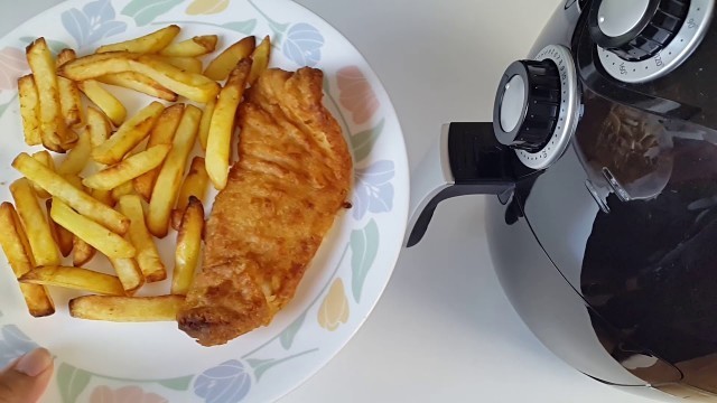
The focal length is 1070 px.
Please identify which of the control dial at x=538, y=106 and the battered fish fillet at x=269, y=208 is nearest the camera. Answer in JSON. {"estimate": "control dial"}
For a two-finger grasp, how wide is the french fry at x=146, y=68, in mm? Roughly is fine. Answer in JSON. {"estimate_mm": 12}
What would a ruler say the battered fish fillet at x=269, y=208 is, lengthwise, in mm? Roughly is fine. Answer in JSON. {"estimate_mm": 164}
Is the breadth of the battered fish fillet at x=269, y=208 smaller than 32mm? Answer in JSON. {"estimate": false}
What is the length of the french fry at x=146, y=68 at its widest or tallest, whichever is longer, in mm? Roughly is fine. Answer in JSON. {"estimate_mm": 92}
